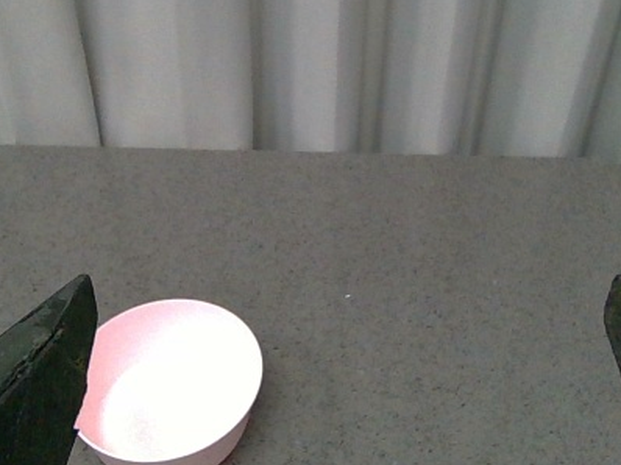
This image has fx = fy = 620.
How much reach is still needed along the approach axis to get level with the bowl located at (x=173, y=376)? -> ~0.223 meters
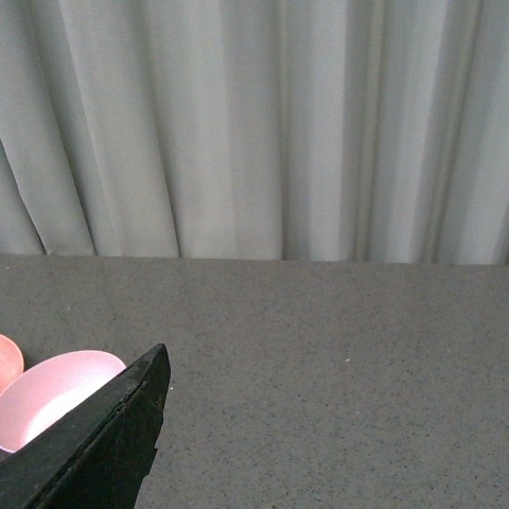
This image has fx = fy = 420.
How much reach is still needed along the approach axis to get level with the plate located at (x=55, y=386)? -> ~0.238 meters
